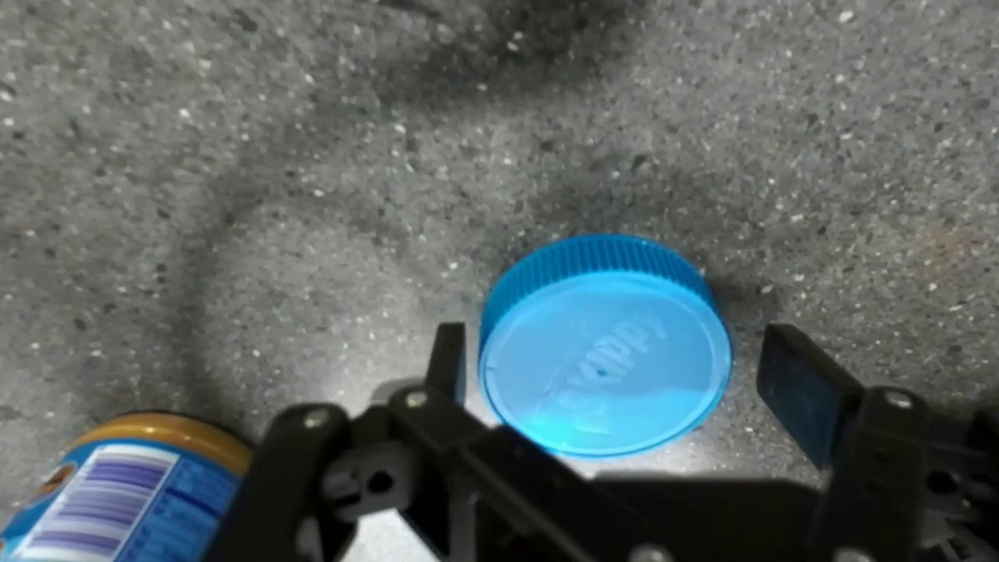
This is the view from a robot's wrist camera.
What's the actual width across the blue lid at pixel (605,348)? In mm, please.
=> approximately 65 mm
